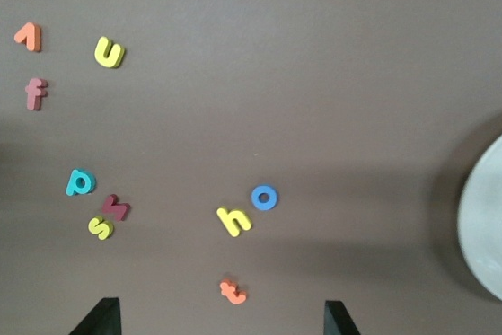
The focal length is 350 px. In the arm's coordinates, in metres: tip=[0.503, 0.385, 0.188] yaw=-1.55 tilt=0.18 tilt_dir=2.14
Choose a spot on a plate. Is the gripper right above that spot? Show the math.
Plate: at (496, 202)
Where the gripper would land: (265, 202)
Offset right in the picture ≈ 0.211 m
Offset up in the picture ≈ 0.006 m
Picture right, in the arm's axes = (cos(yaw), sin(yaw)) = (cos(-1.55), sin(-1.55)) = (0.021, -1.000)
Picture up, in the arm's axes = (-sin(yaw), cos(yaw)) = (1.000, 0.021)
Move = offset right × picture right + offset up × picture up = 0.211 × (0.021, -1.000) + 0.006 × (1.000, 0.021) = (0.010, -0.211) m
New position = tip + move = (0.503, 0.385) + (0.010, -0.211) = (0.513, 0.174) m
Distance to move = √(0.010² + (-0.211)²) = 0.211 m
Lined up (within 0.02 m)? 0.211 ≥ 0.02, so no
